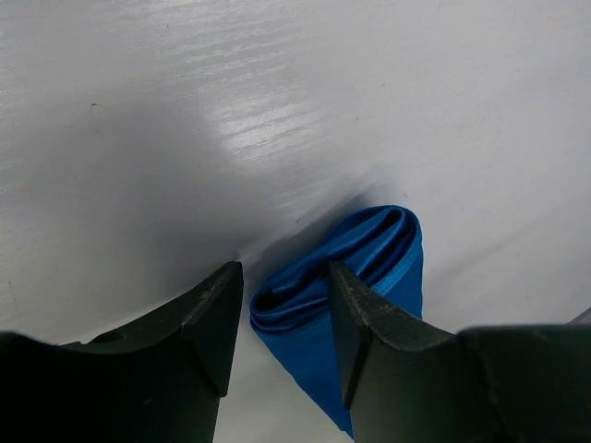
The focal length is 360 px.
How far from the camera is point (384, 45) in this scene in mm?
130

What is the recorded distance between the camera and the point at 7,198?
9.6cm

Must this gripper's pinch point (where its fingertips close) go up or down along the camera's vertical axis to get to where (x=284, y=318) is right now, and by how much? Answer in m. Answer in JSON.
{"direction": "down", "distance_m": 0.023}

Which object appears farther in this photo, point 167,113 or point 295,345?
point 295,345

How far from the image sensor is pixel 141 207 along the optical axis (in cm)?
11.6

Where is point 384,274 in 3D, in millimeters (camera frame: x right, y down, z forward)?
(38, 21, 158)

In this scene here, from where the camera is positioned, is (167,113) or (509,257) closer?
(167,113)

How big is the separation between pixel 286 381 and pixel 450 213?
13.8cm

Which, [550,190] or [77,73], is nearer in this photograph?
[77,73]

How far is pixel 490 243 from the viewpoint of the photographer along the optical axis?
0.26 meters

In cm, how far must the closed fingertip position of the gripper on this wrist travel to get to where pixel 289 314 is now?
2.1

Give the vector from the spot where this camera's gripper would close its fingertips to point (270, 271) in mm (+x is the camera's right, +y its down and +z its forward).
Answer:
(-7, 4, 11)

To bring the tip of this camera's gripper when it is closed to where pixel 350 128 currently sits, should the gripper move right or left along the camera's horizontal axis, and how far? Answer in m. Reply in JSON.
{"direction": "right", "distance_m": 0.026}

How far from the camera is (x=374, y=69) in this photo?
133 mm

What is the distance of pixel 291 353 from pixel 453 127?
0.13 m

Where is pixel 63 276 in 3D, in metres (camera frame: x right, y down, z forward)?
(-0.075, 0.016, 0.115)

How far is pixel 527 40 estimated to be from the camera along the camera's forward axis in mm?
166

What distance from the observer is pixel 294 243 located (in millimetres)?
159

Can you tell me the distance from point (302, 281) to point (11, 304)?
0.328 feet

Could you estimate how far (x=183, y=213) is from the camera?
12.4cm

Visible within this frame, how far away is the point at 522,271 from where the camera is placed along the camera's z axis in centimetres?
32.0

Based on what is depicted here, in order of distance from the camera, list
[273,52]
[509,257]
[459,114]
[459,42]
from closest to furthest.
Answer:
[273,52], [459,42], [459,114], [509,257]

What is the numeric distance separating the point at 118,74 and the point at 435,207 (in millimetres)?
164

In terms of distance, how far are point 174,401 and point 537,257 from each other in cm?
35.0

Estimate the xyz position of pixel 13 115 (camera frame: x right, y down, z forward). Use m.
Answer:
(-0.070, -0.027, 0.088)

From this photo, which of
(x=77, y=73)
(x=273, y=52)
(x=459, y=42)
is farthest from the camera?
(x=459, y=42)

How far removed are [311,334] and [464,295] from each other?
175mm
